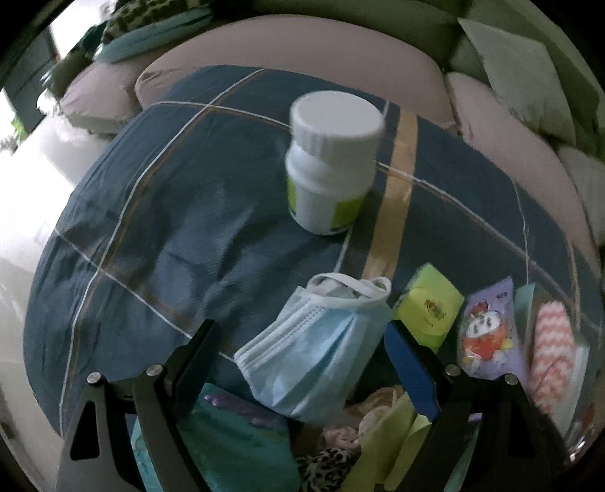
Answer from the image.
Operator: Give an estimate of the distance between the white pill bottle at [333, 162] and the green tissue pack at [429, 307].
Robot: about 11.7 centimeters
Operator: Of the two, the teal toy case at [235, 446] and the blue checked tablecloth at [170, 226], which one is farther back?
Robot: the blue checked tablecloth
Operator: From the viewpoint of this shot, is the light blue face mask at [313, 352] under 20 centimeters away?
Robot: yes
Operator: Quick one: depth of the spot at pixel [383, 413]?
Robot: about 12.1 centimeters
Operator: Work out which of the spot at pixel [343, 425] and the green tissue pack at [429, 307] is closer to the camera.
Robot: the spot at pixel [343, 425]
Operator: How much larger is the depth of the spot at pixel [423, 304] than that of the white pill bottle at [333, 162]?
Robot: about 3.3 centimeters
